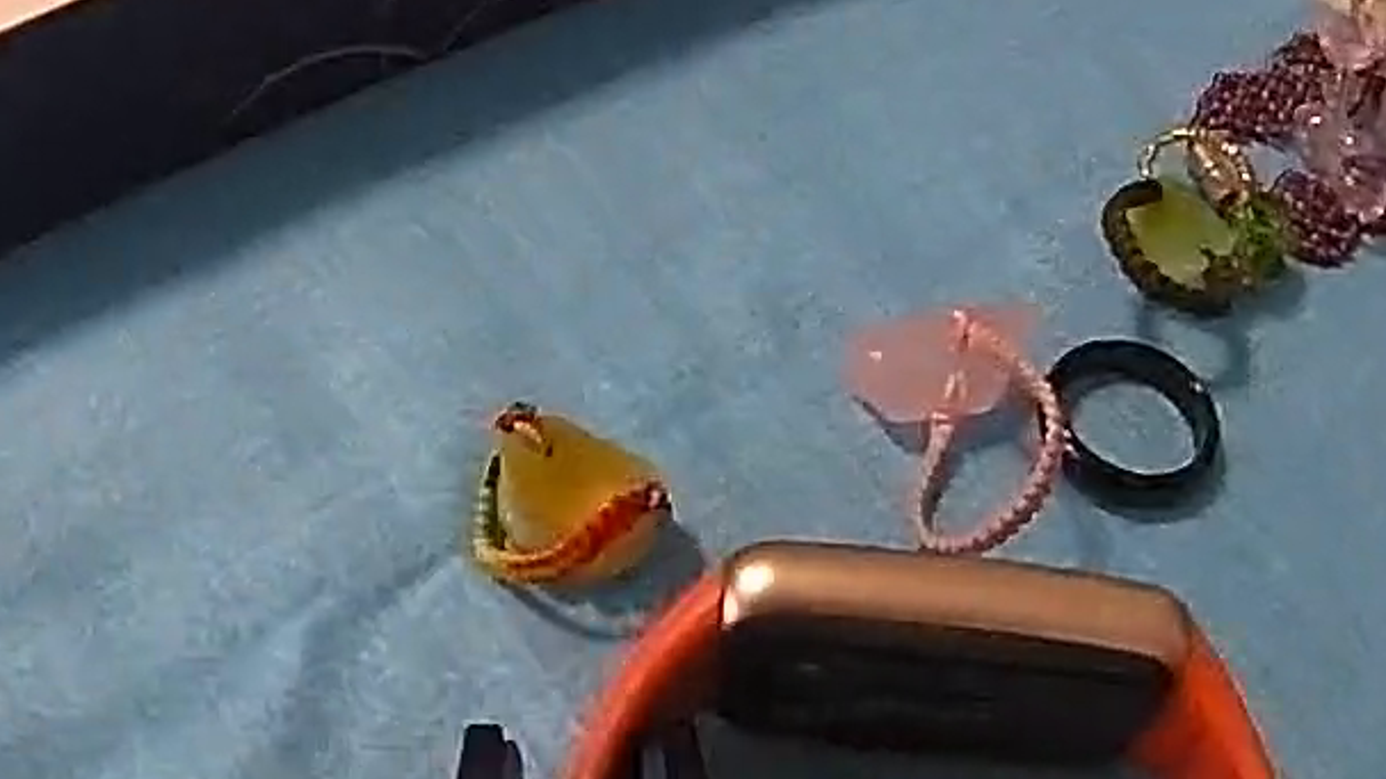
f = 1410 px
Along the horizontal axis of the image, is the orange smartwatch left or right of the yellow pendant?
Right.
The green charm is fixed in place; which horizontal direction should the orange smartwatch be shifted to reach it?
Right.
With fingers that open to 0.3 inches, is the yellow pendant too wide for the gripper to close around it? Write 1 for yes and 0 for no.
1
